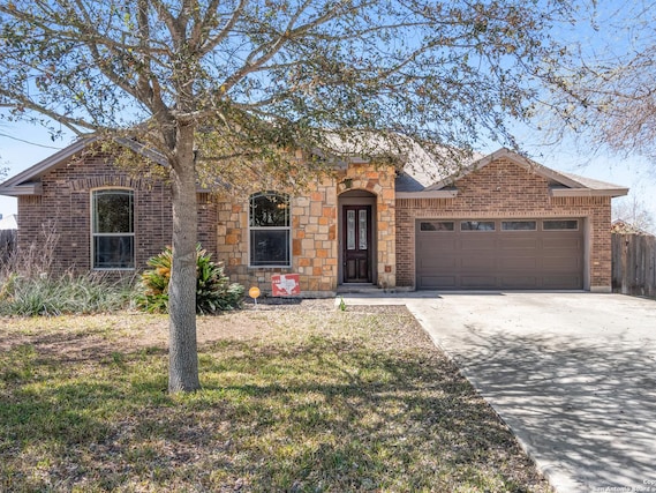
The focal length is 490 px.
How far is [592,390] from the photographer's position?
16.6 ft

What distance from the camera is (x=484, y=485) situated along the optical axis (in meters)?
3.15

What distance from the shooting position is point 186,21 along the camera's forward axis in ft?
16.5

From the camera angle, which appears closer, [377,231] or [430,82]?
[430,82]

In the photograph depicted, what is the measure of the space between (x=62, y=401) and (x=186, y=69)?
131 inches

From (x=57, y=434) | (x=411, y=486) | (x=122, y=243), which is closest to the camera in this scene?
(x=411, y=486)

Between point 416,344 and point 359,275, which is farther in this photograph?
point 359,275

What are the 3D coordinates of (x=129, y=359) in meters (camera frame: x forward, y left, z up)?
(6.34, 2.58, -1.47)

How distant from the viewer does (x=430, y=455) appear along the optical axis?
355 cm

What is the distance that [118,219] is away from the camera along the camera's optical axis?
41.5 feet

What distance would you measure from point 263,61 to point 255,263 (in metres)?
8.46

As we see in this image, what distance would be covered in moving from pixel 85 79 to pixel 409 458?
4000mm

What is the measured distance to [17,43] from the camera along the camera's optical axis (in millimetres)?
3872

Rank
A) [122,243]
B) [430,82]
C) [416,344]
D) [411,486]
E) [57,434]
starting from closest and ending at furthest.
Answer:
[411,486] < [57,434] < [430,82] < [416,344] < [122,243]

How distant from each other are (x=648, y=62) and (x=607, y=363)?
159 inches

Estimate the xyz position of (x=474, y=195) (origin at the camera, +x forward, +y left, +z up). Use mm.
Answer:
(14108, -4204, 1456)

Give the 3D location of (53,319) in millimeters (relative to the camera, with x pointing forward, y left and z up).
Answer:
(9327, 5258, -1392)

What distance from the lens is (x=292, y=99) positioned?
4.68 m

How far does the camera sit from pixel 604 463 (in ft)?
11.2

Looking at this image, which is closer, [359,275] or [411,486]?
[411,486]

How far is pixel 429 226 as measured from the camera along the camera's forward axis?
14.4 meters

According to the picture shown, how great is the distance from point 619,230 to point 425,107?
14.0m

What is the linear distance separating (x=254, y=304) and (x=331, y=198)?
348cm
